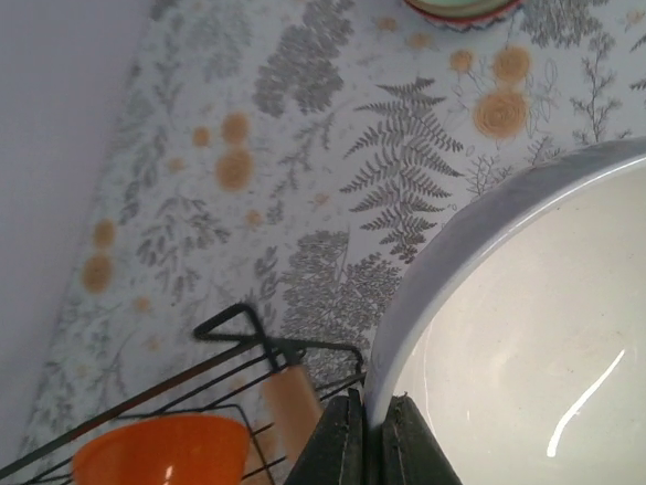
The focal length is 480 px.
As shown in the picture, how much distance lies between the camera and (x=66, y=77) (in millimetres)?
467

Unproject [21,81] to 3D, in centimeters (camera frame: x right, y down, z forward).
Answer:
(-25.9, -13.9, 43.3)

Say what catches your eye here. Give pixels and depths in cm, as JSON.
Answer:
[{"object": "orange bowl", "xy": [160, 476], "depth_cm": 31.1}]

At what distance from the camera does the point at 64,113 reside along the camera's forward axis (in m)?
0.47

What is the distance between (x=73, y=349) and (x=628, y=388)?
1.640 feet

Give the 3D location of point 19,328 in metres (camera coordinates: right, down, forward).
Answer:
(-0.288, 0.082, 0.475)

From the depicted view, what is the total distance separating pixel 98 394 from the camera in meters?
0.47

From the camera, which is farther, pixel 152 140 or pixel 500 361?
pixel 152 140

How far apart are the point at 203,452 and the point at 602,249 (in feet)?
0.95

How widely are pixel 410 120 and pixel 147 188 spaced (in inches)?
10.59

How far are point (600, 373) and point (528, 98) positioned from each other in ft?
0.93

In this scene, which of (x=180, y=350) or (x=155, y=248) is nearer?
(x=180, y=350)

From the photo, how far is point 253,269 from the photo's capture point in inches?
16.78

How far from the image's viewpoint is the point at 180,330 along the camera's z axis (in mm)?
446

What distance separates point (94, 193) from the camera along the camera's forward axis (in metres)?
0.52

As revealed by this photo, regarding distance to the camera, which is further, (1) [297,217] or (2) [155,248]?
(2) [155,248]

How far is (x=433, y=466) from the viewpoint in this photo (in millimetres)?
62

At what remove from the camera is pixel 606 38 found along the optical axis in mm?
339
